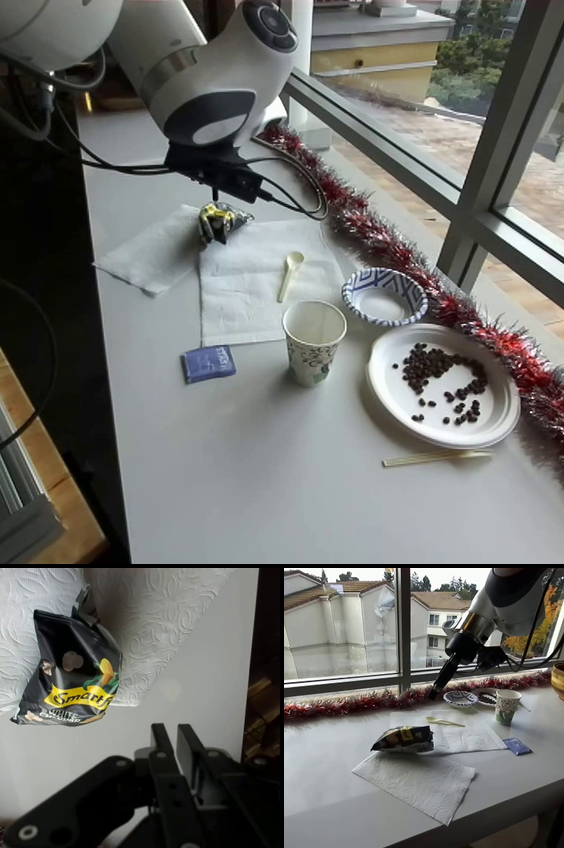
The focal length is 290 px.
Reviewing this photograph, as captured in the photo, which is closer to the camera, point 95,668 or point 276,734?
point 95,668

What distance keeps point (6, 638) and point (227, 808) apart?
0.25m

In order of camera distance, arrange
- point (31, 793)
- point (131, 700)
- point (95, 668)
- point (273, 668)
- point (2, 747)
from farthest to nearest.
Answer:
point (273, 668), point (31, 793), point (131, 700), point (2, 747), point (95, 668)

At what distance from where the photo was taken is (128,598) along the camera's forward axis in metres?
0.30

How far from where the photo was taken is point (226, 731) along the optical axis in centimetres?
72.1

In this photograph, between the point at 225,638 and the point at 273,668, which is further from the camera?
the point at 273,668

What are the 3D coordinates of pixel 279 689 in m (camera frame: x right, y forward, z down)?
(1.213, 2.588, -0.158)

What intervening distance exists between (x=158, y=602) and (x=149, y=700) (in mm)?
172

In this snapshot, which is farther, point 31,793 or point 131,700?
point 31,793

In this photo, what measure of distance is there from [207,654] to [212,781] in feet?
1.17

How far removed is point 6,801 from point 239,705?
0.51m

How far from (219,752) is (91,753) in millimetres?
381

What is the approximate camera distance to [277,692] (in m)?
2.57

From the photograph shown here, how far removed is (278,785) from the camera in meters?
0.11

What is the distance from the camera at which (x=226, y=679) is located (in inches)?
20.87

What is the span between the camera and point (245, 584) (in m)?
0.38

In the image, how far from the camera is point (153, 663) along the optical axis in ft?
1.30

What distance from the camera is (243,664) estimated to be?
52.1 cm

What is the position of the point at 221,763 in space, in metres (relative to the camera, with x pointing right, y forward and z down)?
(0.034, 0.124, 0.024)

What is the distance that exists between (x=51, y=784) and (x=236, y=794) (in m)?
0.47

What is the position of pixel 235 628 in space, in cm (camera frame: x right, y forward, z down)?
(14.1, 43.4, -11.8)

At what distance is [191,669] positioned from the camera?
45.3 cm

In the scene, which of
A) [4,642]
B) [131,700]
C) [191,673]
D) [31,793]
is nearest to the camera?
[4,642]
